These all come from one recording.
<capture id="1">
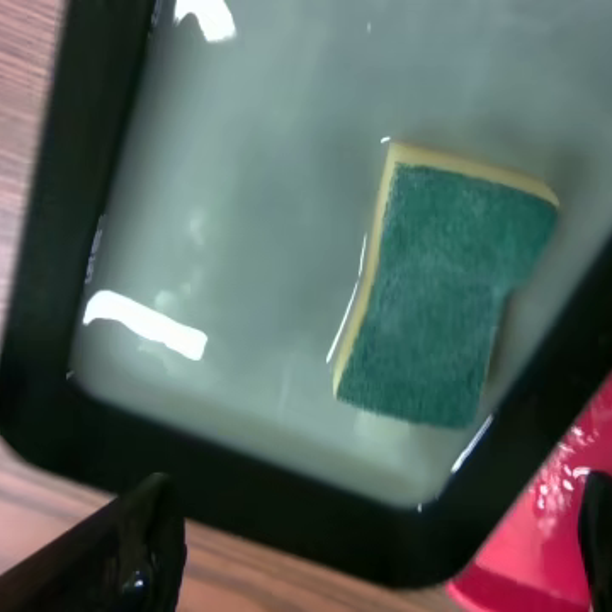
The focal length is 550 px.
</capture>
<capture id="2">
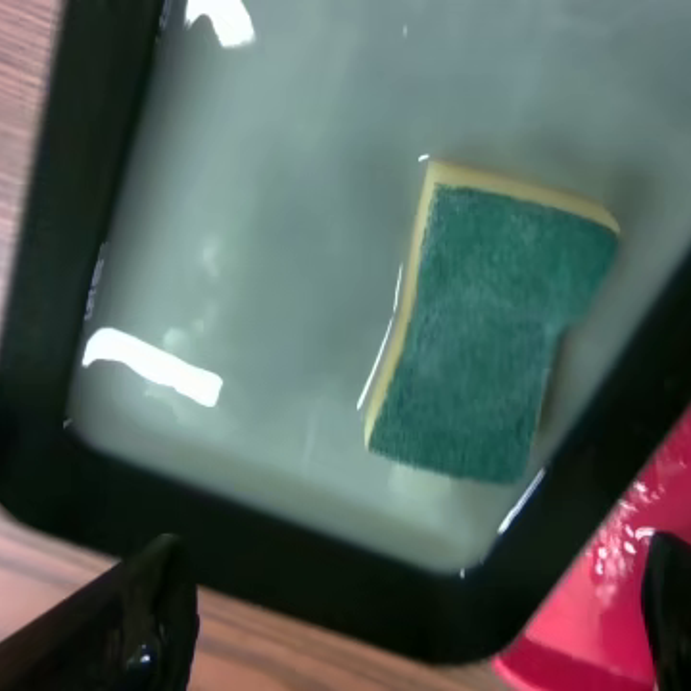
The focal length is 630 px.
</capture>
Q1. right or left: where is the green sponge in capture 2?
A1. right

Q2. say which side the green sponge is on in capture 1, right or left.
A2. right

